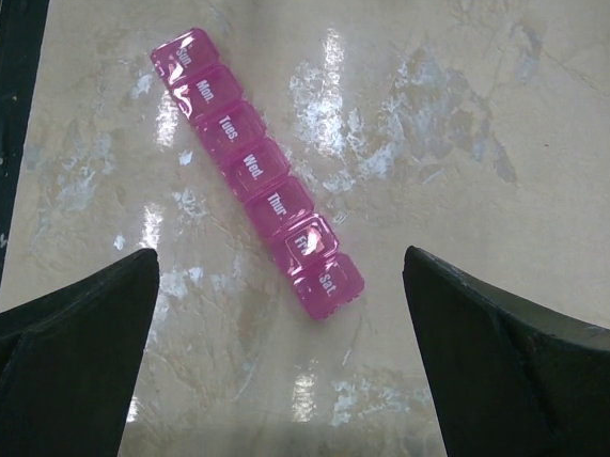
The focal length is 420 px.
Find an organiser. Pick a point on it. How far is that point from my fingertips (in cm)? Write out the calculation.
Where the fingertips would meet: pixel (280, 257), depth ≈ 14.9 cm
Organiser: pixel (205, 91), depth ≈ 26.5 cm
Ahead = object depth − fingertip depth = 26.5 − 14.9 = 11.6 cm
Right of the fingertips ≈ -4.8 cm
Down from the fingertips ≈ -9.1 cm
Straight-line distance = √(ahead² + right² + down²) = √(11.6² + (-4.8)² + (-9.1)²) = 15.5 cm
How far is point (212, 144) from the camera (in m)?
0.263
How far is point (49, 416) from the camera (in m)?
0.080
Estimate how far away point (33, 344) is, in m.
0.075
